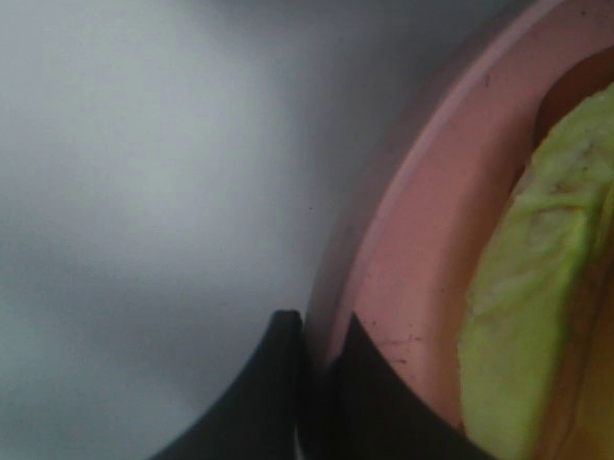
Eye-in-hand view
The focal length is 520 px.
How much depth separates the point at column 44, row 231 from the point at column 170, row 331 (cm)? I'd say 3 cm.
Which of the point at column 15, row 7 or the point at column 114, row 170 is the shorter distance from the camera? The closer one is the point at column 15, row 7.
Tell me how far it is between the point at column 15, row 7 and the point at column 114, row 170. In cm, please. Close to 6 cm.
